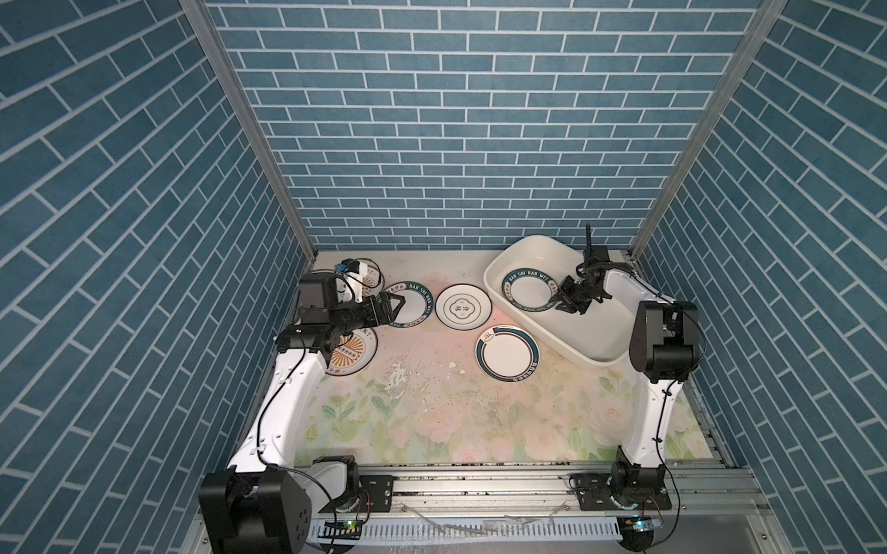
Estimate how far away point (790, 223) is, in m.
0.684
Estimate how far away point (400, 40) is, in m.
0.765
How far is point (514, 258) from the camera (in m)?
1.141
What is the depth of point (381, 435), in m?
0.837
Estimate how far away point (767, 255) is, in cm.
73.4
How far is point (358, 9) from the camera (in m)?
0.724
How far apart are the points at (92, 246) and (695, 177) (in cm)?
133.0
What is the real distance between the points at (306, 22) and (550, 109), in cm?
59.9
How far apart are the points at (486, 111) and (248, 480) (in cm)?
89.5
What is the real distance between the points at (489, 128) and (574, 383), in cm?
73.3
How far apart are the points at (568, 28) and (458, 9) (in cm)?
24.4
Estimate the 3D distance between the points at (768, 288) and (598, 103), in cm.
58.5
